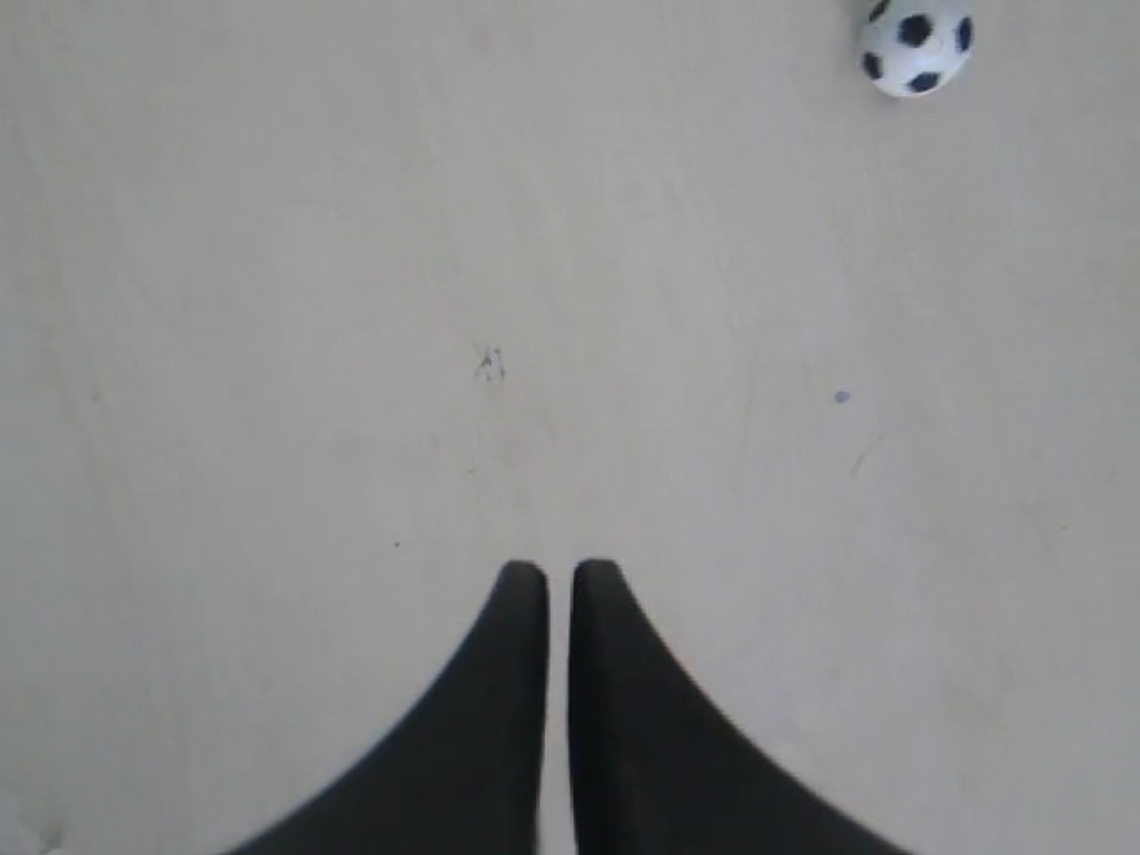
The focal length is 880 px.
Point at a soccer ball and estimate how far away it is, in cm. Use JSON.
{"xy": [918, 48], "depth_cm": 31.4}
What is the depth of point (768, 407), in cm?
31.2
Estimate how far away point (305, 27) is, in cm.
30.9
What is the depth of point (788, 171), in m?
0.314
